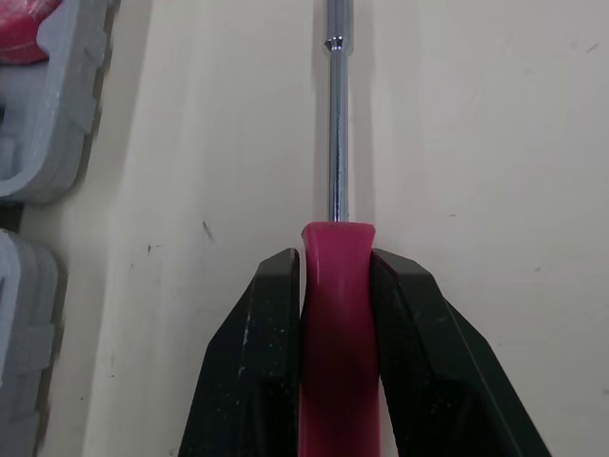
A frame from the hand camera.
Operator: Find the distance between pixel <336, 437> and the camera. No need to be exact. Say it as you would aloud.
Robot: Eight centimetres.
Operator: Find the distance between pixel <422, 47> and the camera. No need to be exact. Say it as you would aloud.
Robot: Thirteen centimetres.
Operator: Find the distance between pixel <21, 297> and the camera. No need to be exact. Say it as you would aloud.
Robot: Ten centimetres.
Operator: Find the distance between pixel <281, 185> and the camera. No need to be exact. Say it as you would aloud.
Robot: Twelve centimetres.
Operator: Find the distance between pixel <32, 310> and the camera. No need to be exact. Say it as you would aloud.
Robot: Eleven centimetres.
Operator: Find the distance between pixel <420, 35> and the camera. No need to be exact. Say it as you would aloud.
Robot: Thirteen centimetres.
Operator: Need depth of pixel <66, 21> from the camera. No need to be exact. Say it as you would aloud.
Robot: Twelve centimetres.
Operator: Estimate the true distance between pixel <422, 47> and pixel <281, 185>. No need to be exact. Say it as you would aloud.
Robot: Seven centimetres.
